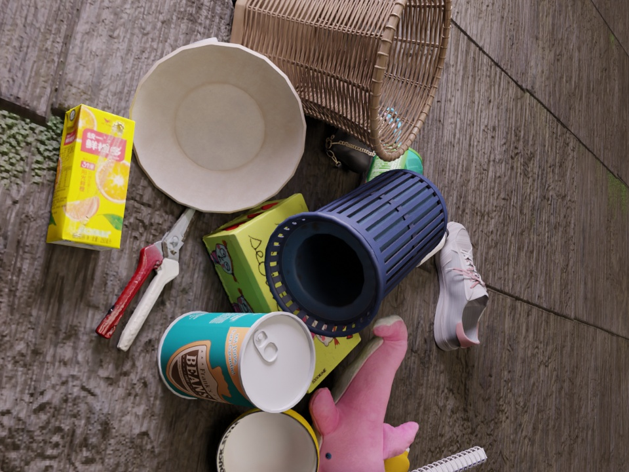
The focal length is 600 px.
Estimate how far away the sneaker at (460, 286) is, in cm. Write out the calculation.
Edge pixels: (456, 222), (450, 350)
Actual size across the line of sight ≈ 23.1 cm
Size in pixels = √((456 - 450)² + (350 - 222)²) = 128 px
Distance = focal length · actual size / size in pixels = 600 · 23.1 / 128 = 108.3 cm
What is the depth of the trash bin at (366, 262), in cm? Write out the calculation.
Edge pixels: (412, 171), (289, 313)
Actual size across the line of sight ≈ 22.7 cm
Size in pixels = √((412 - 289)² + (313 - 171)²) = 188 px
Distance = focal length · actual size / size in pixels = 600 · 22.7 / 188 = 72.4 cm
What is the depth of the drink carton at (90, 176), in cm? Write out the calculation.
Edge pixels: (102, 110), (82, 248)
Actual size across the line of sight ≈ 13.7 cm
Size in pixels = √((102 - 82)² + (248 - 110)²) = 139 px
Distance = focal length · actual size / size in pixels = 600 · 13.7 / 139 = 59.1 cm
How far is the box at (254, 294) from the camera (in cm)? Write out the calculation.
Edge pixels: (248, 210), (322, 381)
Actual size across the line of sight ≈ 23.4 cm
Size in pixels = √((322 - 248)² + (381 - 210)²) = 186 px
Distance = focal length · actual size / size in pixels = 600 · 23.4 / 186 = 75.5 cm
